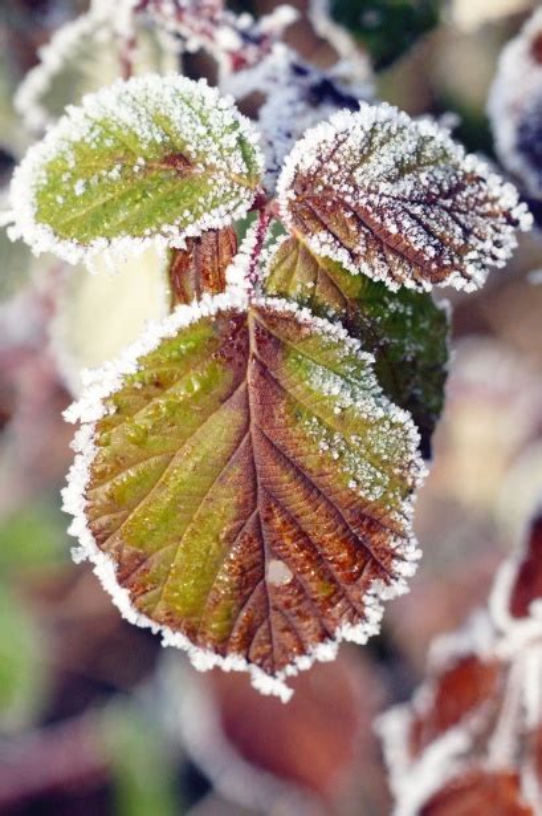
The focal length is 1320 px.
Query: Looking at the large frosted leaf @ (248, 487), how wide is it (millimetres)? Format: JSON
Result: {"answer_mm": 53}
